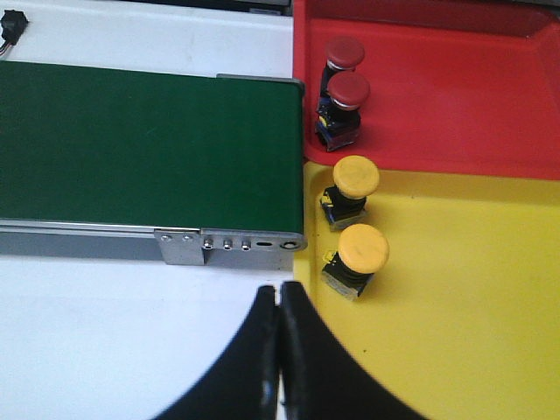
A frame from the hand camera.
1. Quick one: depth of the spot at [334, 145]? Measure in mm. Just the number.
428
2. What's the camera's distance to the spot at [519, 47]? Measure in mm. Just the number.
535
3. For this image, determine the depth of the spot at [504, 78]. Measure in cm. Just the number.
50.7
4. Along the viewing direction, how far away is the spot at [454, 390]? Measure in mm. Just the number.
338
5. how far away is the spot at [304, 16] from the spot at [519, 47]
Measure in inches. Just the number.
10.6
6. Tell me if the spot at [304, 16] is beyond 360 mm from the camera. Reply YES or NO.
YES
